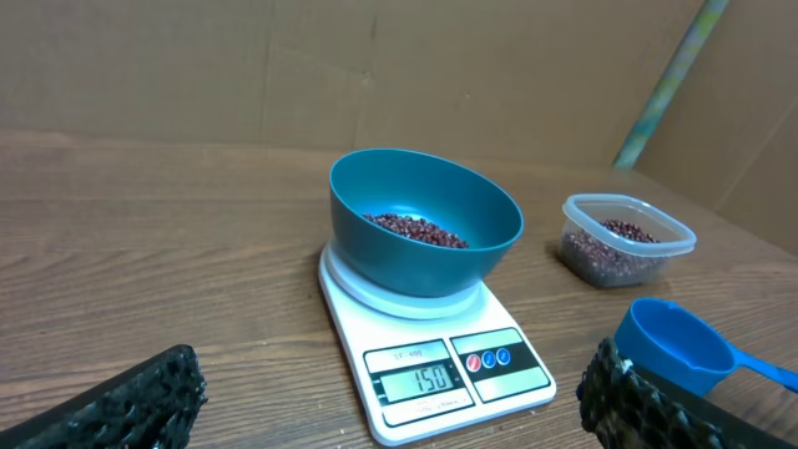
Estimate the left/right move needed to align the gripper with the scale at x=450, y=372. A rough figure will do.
right 4 centimetres

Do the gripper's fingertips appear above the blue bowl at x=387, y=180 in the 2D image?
no

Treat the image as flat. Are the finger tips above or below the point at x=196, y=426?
above

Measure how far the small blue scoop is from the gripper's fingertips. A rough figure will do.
roughly 41 centimetres

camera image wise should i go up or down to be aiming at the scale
down

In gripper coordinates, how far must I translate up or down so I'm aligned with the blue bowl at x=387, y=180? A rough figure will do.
down 7 centimetres

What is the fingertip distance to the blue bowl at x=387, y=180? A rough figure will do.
roughly 33 centimetres

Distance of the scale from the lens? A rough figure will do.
roughly 30 centimetres

